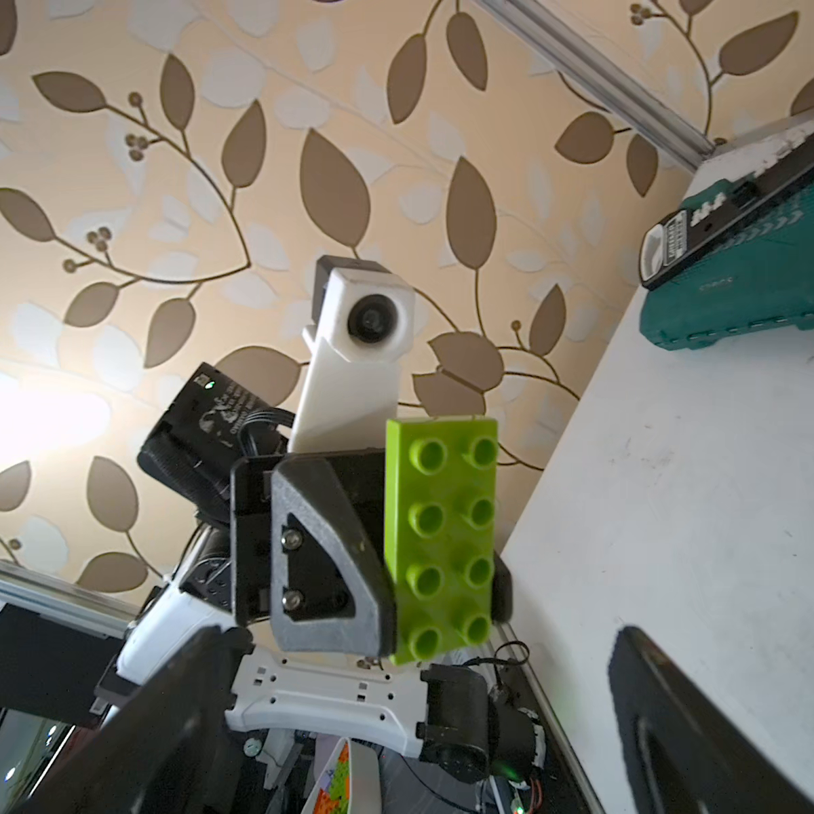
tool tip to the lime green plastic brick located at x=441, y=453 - 48 millimeters
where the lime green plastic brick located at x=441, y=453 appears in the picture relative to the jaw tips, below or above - above
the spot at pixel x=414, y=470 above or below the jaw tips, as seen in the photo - above
